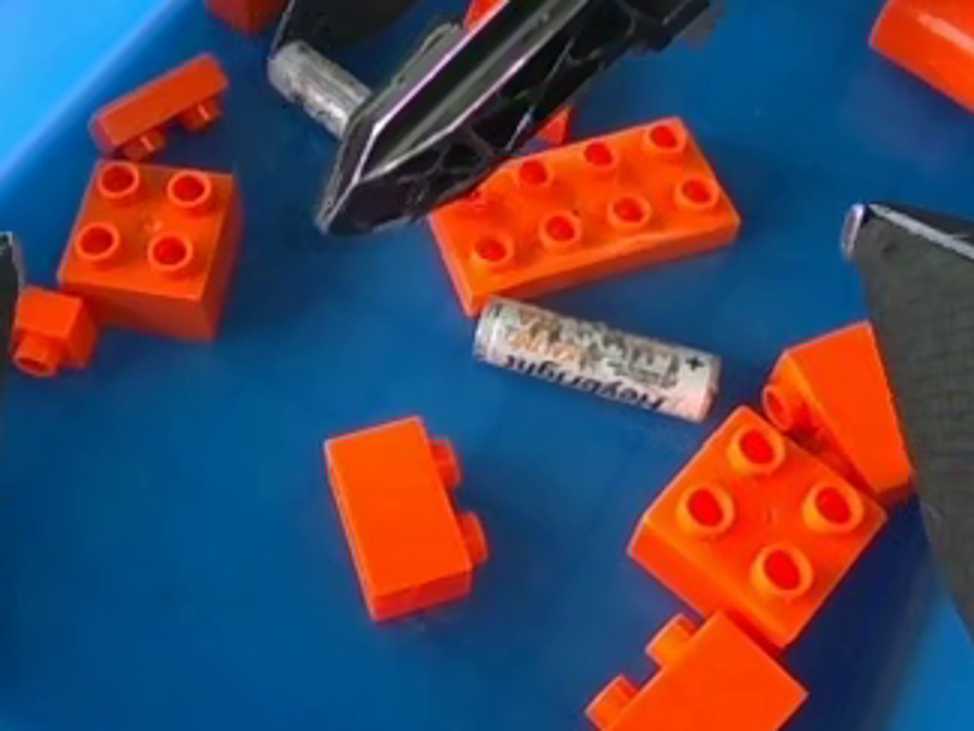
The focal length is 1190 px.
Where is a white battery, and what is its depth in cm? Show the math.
Position in the image: (608, 362)
Edges: (480, 328), (715, 391)
Apparent size = sqrt((715 - 480)^2 + (391 - 328)^2) = 243 px
Physical size: about 4.4 cm
Distance from the camera = focal length * physical size / apparent size = 1190 * 4.4 / 243 = 21.5 cm
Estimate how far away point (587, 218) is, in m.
0.24
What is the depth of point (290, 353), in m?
0.23
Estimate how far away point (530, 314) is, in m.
0.23
